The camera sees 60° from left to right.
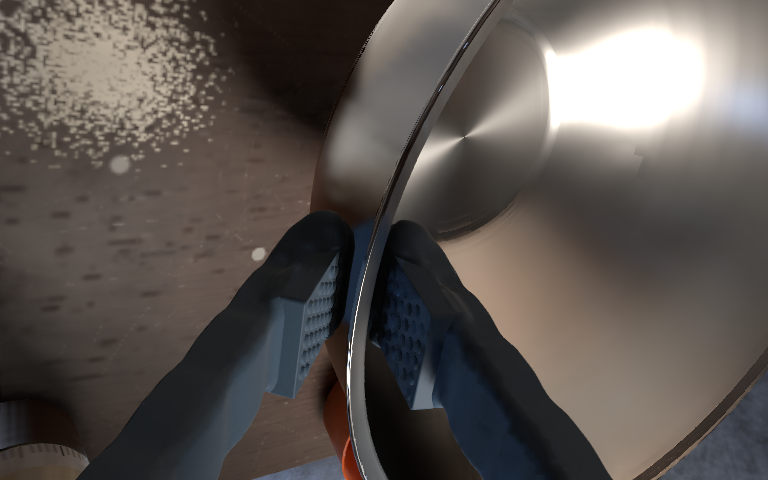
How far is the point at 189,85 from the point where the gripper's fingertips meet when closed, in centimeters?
16.3

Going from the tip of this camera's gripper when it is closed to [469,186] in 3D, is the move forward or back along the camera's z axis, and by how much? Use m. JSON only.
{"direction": "forward", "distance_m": 0.152}

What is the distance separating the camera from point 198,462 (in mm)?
103

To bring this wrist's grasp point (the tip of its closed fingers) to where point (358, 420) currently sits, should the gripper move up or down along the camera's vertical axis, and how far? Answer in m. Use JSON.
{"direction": "down", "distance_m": 0.039}

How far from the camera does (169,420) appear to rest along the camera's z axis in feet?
0.33

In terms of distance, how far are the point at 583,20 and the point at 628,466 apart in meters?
0.20

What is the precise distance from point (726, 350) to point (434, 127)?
0.17 metres

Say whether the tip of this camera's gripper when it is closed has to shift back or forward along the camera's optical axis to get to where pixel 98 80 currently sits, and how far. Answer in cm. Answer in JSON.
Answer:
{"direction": "forward", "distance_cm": 9.7}

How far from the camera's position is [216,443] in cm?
10.9

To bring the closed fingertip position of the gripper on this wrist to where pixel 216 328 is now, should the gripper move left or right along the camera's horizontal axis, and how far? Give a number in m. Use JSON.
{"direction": "left", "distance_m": 0.024}

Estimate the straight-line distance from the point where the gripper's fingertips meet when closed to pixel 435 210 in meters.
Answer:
0.15

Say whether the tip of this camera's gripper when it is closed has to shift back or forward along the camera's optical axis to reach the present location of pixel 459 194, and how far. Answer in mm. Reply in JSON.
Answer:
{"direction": "forward", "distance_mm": 151}

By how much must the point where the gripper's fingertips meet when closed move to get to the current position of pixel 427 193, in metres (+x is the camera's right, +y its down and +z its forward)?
(0.028, -0.030, 0.139)

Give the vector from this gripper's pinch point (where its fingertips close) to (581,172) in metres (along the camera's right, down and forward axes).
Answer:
(0.110, -0.043, 0.169)

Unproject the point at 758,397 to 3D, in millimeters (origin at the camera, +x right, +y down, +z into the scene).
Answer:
(1330, 559, 2352)

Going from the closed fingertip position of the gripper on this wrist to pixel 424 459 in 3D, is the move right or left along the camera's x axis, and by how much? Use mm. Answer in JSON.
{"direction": "right", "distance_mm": 23}

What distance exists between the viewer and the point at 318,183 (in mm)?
198

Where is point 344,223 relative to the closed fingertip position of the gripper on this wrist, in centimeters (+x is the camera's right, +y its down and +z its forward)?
(-0.3, -1.2, -1.6)

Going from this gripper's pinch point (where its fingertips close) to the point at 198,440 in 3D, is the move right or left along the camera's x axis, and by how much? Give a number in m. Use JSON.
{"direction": "left", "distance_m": 0.021}

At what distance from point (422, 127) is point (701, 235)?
0.24m
